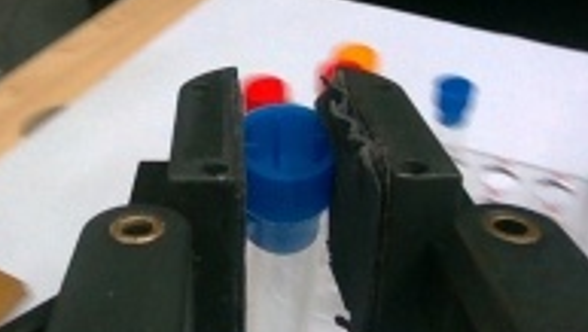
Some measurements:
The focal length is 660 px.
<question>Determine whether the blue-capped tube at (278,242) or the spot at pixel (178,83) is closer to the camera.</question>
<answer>The blue-capped tube at (278,242) is nearer.</answer>
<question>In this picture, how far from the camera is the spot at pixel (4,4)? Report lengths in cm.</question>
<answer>The depth is 185 centimetres.</answer>
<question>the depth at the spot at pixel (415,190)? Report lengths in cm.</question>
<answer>I'd estimate 8 centimetres.</answer>
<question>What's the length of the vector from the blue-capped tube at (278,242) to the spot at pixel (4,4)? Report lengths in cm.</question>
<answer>Roughly 201 centimetres.</answer>
